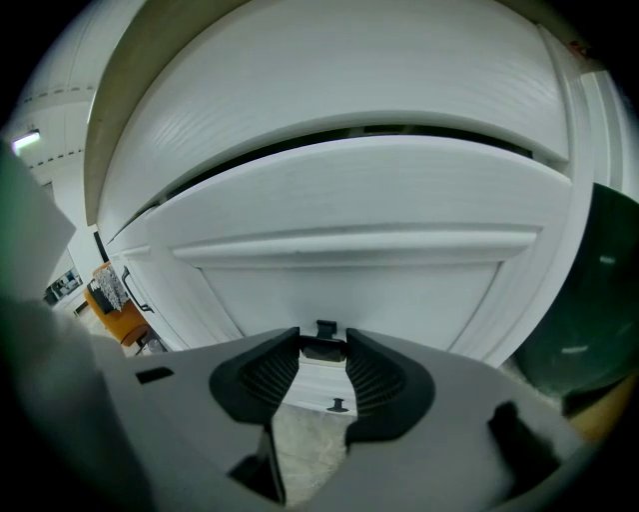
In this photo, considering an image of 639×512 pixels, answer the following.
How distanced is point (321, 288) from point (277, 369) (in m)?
0.058

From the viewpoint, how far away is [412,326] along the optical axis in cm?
9.8

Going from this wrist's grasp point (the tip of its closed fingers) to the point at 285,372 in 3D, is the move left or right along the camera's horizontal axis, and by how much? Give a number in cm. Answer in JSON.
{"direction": "left", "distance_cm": 1.8}

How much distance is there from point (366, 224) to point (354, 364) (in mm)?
94

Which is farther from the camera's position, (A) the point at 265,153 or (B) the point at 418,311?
(B) the point at 418,311

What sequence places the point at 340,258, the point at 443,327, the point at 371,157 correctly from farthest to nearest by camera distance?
the point at 443,327, the point at 340,258, the point at 371,157

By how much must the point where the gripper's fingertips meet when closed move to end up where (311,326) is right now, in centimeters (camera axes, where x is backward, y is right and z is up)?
(-0.2, -0.1, 0.0)

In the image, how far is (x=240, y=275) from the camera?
0.101 metres

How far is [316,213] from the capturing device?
2.58 inches

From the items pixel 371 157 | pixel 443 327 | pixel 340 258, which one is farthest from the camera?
pixel 443 327

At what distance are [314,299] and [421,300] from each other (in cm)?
7.2

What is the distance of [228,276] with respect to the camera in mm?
103

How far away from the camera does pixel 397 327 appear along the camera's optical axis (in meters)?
0.100

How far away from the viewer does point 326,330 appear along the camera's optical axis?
10.4 centimetres

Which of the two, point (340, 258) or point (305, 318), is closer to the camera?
point (340, 258)

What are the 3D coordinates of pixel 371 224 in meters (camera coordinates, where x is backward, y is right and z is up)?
(-0.062, 0.022, 0.014)

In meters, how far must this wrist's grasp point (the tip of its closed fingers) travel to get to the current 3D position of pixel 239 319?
0.069

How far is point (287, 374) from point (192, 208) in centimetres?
12.9

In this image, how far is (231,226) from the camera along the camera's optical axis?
78 mm

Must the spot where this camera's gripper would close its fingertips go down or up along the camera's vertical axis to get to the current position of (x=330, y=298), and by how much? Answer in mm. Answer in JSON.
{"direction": "up", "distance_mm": 26}

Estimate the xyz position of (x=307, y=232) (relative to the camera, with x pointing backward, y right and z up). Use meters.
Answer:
(-0.071, -0.007, 0.011)

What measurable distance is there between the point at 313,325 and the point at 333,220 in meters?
0.081

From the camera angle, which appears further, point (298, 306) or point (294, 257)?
point (298, 306)

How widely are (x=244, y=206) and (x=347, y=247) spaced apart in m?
0.056

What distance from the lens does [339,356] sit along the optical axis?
0.327 feet

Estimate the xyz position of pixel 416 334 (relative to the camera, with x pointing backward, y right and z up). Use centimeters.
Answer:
(-10.0, 7.6, -6.2)

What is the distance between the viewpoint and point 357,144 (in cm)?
5.0
